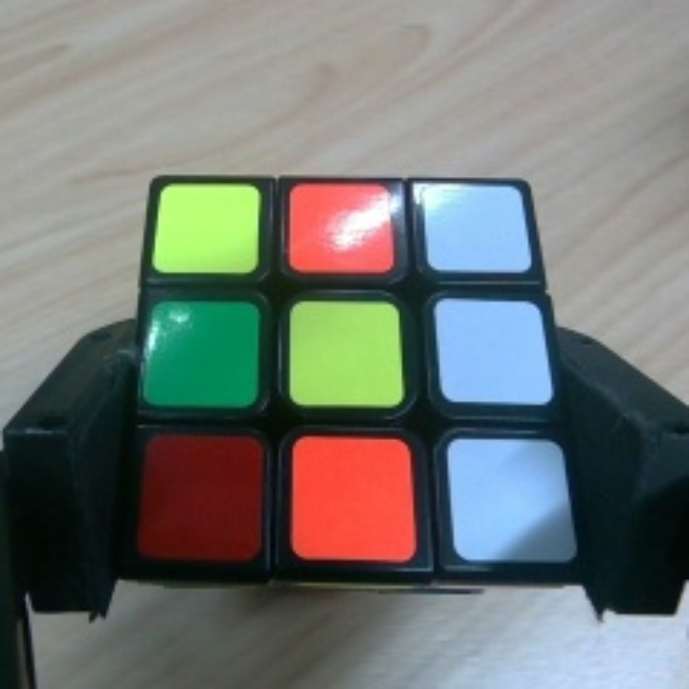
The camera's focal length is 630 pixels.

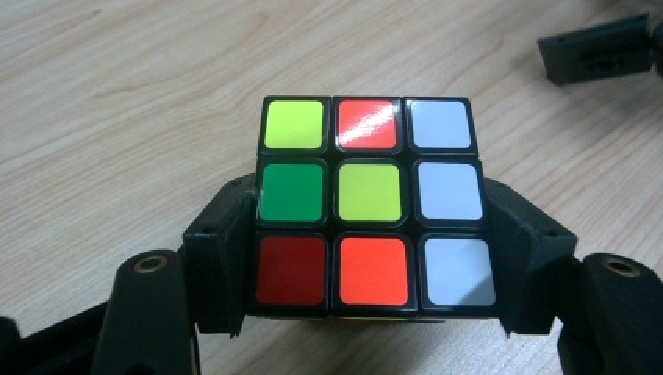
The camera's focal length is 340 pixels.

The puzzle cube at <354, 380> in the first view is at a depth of 3.5 inches.
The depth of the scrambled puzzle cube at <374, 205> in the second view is 3.4 inches.
